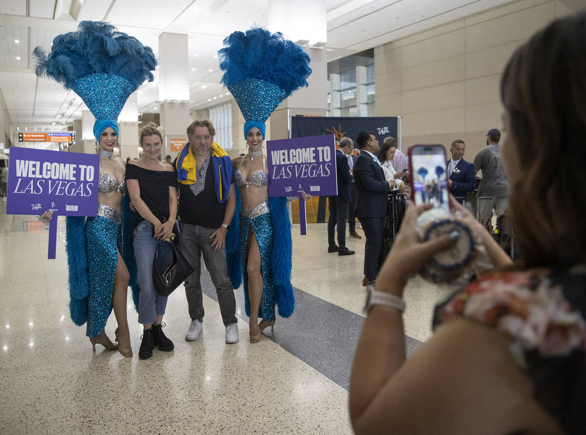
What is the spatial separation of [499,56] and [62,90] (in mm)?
17808

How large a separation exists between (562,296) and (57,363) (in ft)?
10.3

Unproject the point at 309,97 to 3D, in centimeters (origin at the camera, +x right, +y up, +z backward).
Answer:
(31, 221, -863)

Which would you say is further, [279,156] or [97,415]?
[279,156]

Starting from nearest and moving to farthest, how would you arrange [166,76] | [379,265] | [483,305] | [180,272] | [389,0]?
[483,305] → [180,272] → [379,265] → [389,0] → [166,76]

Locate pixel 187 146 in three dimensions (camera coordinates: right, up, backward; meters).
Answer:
(-0.74, 0.50, -3.28)

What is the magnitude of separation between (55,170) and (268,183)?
141 cm

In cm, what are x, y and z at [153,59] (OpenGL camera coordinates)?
(-100, 113, -334)

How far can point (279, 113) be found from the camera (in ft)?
28.3

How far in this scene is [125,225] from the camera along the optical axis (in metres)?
3.24

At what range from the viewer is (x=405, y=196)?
15.7 feet

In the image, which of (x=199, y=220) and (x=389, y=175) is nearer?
(x=199, y=220)

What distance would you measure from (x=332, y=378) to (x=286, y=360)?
396 millimetres

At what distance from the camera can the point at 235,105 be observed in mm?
23891

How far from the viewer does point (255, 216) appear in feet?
11.1

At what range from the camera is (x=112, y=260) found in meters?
3.02

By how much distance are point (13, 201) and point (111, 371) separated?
1195mm

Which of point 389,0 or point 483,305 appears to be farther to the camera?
point 389,0

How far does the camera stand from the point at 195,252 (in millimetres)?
3357

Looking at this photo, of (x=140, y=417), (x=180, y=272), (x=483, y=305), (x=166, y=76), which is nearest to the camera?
(x=483, y=305)

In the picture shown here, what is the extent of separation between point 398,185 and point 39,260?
192 inches

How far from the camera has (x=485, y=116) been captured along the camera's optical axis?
11.6 meters

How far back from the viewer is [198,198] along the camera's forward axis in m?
3.25
